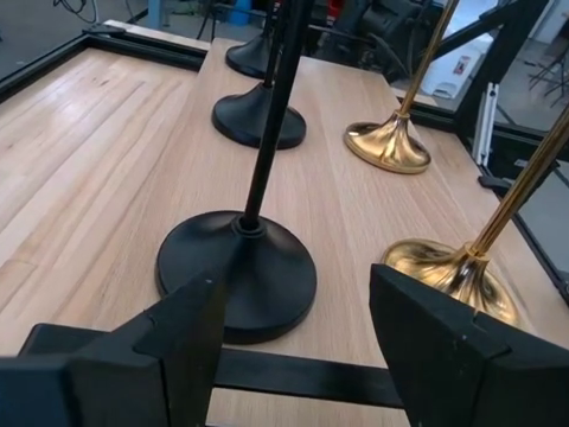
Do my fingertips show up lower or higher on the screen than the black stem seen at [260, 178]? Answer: Lower
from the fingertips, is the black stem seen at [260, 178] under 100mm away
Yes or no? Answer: Yes
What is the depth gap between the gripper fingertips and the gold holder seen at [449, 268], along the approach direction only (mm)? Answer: 58mm
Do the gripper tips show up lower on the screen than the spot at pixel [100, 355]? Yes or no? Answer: No
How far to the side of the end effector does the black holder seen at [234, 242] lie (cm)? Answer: Left by 2.3cm
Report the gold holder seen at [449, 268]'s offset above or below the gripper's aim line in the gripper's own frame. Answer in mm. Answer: Down by 26mm
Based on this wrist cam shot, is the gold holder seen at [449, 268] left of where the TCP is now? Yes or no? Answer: No
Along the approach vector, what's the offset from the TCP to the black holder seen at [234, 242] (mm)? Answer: 53mm
